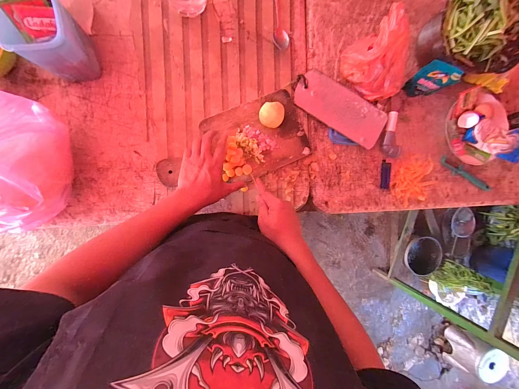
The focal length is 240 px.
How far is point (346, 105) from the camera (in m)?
0.585
